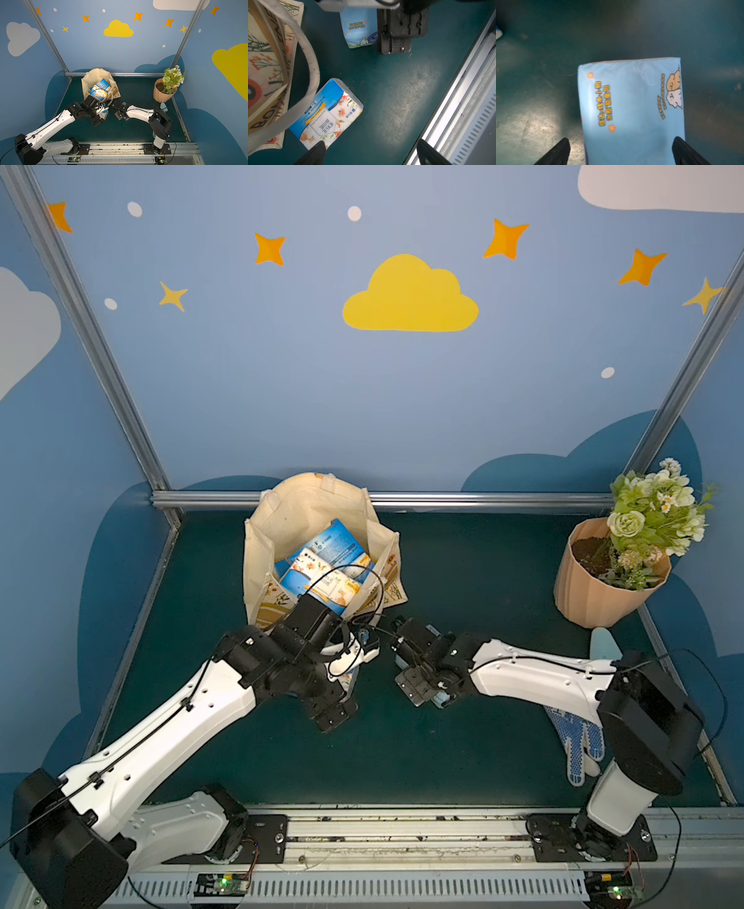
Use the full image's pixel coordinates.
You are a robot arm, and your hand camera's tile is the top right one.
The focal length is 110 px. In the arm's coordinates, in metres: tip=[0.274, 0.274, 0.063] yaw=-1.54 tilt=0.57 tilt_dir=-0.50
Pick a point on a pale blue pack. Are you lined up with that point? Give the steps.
Pale blue pack: at (631, 109)
Going straight down, the gripper lands at: (618, 146)
Gap right in the picture: about 0.007 m
Gap up in the picture: about 0.032 m
Picture right, in the arm's axes = (cos(yaw), sin(yaw)) = (cos(-1.54), sin(-1.54)) = (0.031, -1.000)
Picture up, in the arm's axes = (-sin(yaw), cos(yaw)) = (1.000, 0.031)
Move = gap right * picture right + gap up * picture up = 0.007 * (0.031, -1.000) + 0.032 * (1.000, 0.031) = (0.032, -0.006) m
Goal = tip + move = (0.274, 0.274) + (0.032, -0.006) = (0.306, 0.268) m
Distance to move = sqrt(0.032^2 + (-0.006)^2) = 0.033 m
Lined up (within 0.02 m)? 0.033 >= 0.02, so no
